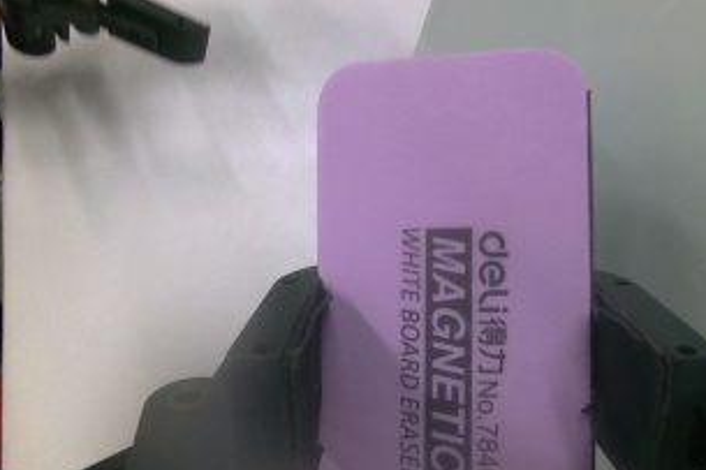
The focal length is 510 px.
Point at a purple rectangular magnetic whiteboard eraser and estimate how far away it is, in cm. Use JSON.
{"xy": [457, 427], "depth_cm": 7.8}
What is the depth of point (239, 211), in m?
0.248
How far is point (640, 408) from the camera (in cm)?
7.0
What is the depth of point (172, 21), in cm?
21.0
